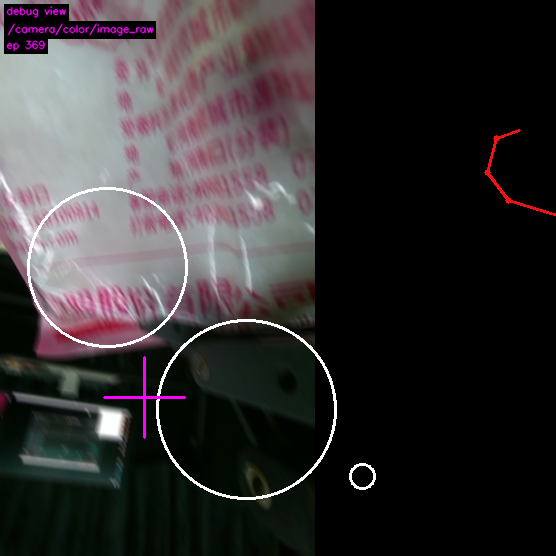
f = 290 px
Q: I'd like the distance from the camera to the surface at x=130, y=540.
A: Its depth is about 1.49 m.
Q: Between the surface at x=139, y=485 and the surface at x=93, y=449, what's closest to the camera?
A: the surface at x=93, y=449
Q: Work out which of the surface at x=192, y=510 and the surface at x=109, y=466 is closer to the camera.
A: The surface at x=109, y=466.
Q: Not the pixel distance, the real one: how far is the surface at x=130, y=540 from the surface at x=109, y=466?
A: They're about 0.51 m apart.
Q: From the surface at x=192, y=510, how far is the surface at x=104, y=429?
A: Straight line: 0.75 m.
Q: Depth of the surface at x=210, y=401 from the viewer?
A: 1.53 m or so.
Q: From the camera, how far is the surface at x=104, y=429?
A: It's about 1.38 m away.
